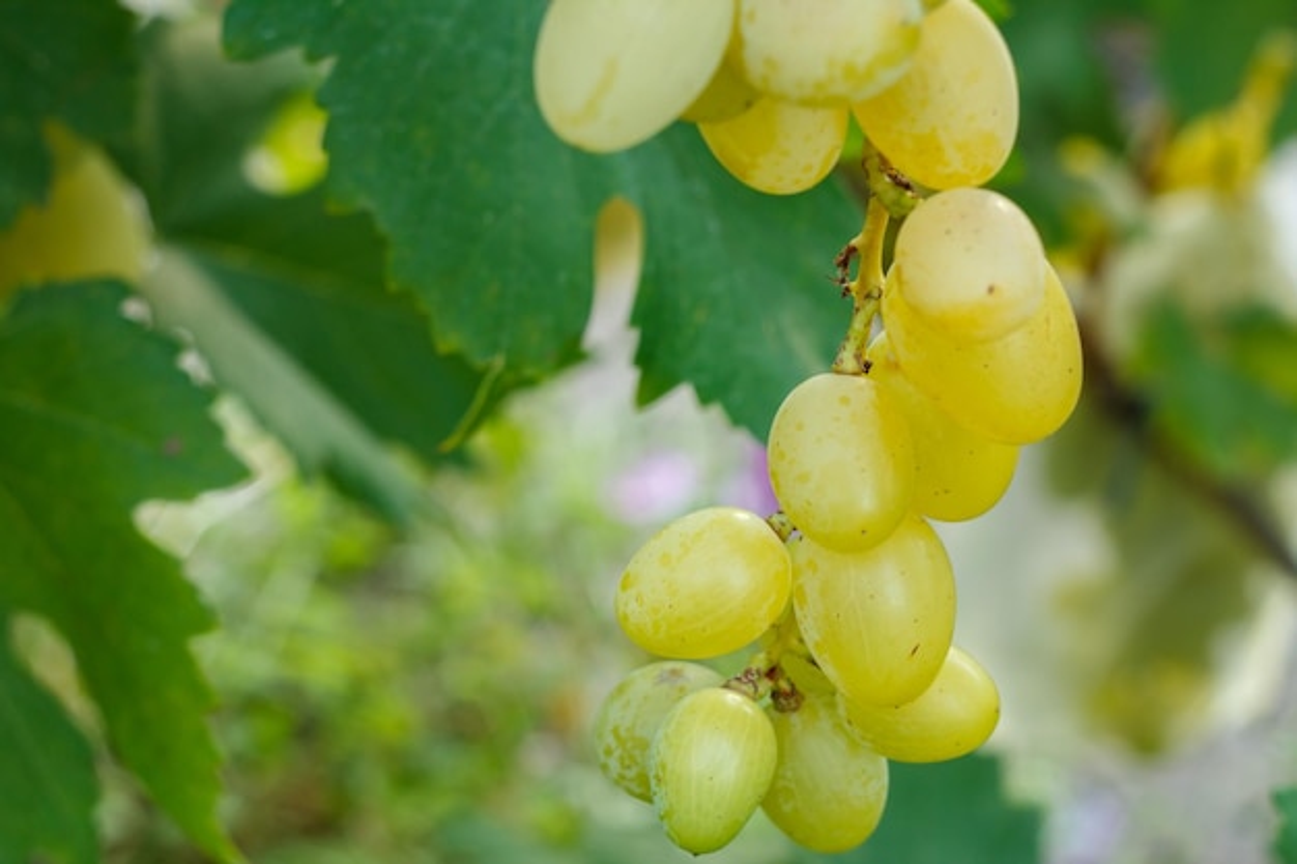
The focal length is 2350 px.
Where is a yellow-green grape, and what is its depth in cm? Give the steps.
Pixel: (995, 367)
Opposite edges: (891, 349), (1080, 382)
Apparent size = √((1080 − 891)² + (382 − 349)²) = 192 px
Physical size ≈ 2.4 cm
Depth = focal length × physical size ÷ apparent size = 2350 × 2.4 ÷ 192 = 29.4 cm
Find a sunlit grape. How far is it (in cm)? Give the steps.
Pixel: (705, 585)
Opposite edges: (622, 626), (782, 545)
Apparent size = √((782 − 622)² + (626 − 545)²) = 179 px
Physical size ≈ 2.3 cm
Depth = focal length × physical size ÷ apparent size = 2350 × 2.3 ÷ 179 = 30.2 cm
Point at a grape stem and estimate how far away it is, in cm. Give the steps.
Pixel: (862, 286)
Opposite edges: (850, 373), (877, 195)
Apparent size = √((877 − 850)² + (373 − 195)²) = 180 px
Physical size ≈ 2.3 cm
Depth = focal length × physical size ÷ apparent size = 2350 × 2.3 ÷ 180 = 30.0 cm
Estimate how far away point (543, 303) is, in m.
0.429
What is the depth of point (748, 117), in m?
0.292
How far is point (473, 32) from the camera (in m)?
0.401
